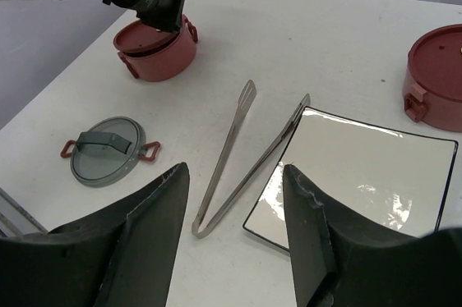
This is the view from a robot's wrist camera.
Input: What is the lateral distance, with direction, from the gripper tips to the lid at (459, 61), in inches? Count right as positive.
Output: +11.5
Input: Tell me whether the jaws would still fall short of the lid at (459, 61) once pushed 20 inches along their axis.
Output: No.
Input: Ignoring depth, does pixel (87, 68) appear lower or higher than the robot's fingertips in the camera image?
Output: Higher.
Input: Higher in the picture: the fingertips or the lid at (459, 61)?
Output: The lid at (459, 61).
